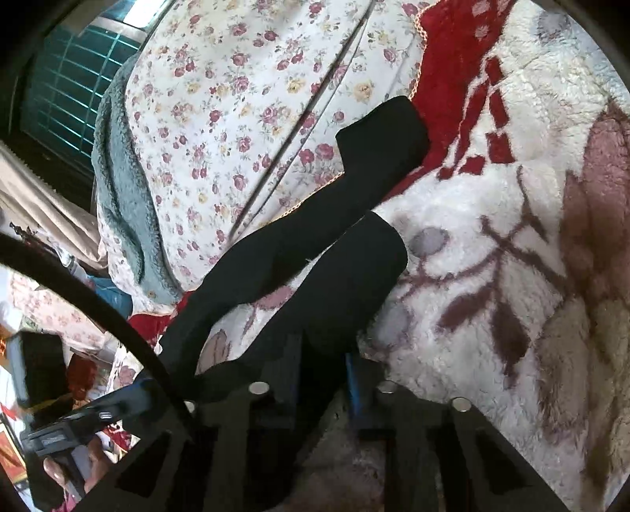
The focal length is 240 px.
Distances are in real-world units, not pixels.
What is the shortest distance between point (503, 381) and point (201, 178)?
1.593 feet

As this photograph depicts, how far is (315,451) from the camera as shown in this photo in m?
0.10

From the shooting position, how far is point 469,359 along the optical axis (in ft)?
0.27

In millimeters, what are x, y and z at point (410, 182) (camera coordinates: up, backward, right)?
(81, -180, 77)

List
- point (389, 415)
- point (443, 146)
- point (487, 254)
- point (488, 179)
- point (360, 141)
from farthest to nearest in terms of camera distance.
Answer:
1. point (360, 141)
2. point (443, 146)
3. point (488, 179)
4. point (487, 254)
5. point (389, 415)

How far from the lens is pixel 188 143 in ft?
1.21

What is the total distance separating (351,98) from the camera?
0.23 meters

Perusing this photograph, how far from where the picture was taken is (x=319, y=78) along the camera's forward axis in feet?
0.76

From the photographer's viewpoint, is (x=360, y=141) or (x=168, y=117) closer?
(x=360, y=141)

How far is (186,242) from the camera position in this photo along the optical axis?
47.9 cm

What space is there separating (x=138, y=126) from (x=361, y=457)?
2.161 ft

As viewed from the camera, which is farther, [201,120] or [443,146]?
[201,120]

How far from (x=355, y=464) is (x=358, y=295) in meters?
0.08

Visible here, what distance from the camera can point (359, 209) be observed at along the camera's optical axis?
0.20 metres

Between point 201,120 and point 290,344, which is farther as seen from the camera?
point 201,120

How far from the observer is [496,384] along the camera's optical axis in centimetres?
6.9

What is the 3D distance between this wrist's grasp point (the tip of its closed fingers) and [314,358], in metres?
0.02

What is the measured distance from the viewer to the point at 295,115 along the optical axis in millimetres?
268

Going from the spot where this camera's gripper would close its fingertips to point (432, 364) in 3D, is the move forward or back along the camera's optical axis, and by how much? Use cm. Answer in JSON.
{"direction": "back", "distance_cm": 3.8}

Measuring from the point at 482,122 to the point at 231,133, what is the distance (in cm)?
35.4

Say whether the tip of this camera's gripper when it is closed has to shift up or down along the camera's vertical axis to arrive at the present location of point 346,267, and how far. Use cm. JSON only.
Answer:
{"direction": "up", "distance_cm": 4.4}

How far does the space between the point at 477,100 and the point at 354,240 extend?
151 millimetres

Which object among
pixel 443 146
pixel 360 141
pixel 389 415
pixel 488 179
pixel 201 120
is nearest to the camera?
pixel 389 415

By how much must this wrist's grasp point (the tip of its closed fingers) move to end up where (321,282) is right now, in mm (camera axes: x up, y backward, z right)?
(35, -10, 2)

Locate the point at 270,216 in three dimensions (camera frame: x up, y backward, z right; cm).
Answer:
(10.2, -37.7, -7.4)

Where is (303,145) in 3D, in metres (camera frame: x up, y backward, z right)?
(0.180, -0.290, -0.018)

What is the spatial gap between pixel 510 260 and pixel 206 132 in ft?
1.52
